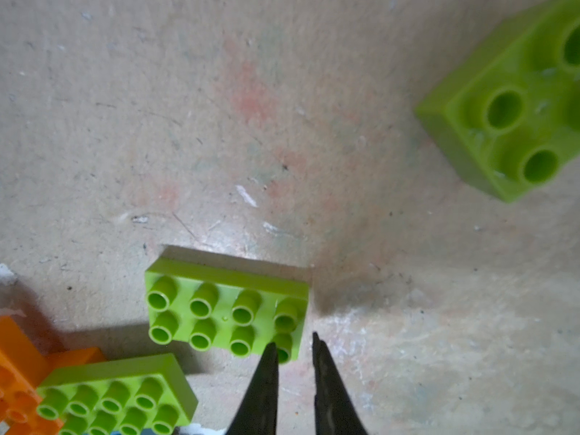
### please estimate depth for the spot at <264, 66>
(Unit: cm)
7.4 centimeters

### the depth at the spot at <262, 336> in cm?
9.8 centimeters

### What's the camera's distance to the spot at <77, 24> in cm?
7.4 centimeters

### What's the range from the camera to the spot at <167, 247> in cm?
10.1 centimeters

### Tell me the distance between the camera and the spot at <255, 62>. (Unit: cm)
7.4 centimeters

### How far is the spot at <167, 247> to the spot at <255, 62> in cm?
7.3 centimeters

